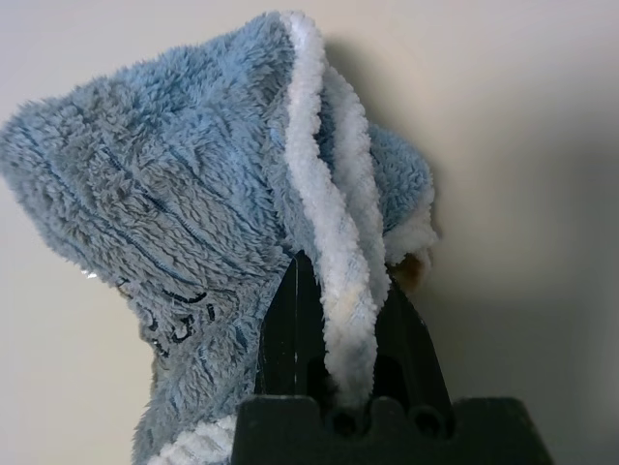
> Please verify whether the lens is less than 20 cm from the rag seen at (192,184). Yes or no?
Yes
> Please compute the straight-line distance between the rag seen at (192,184) and point (28,355).
12.5 cm
> Is point (236,266) nearer the camera than point (357,338), or is it the reverse?
Point (357,338)
> Estimate how far point (239,126) lies from point (357,338) in the physical scene.
8.1 cm
> how far away is point (33,48) from the camera in this shot
21.9 cm
